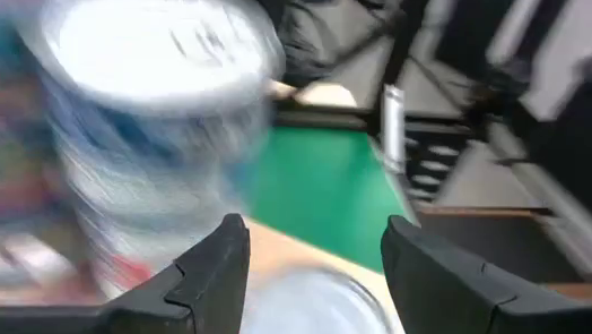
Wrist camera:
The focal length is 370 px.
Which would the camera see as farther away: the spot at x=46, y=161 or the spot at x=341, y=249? the spot at x=341, y=249
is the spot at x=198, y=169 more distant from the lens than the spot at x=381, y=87 no
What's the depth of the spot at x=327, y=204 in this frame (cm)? 57.0 cm
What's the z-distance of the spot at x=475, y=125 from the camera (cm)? 78.4 cm
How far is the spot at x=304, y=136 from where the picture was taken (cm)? 70.1 cm
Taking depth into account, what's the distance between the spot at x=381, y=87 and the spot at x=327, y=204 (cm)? 25.2 cm
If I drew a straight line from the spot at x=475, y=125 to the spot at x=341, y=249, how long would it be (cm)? 46.5 cm
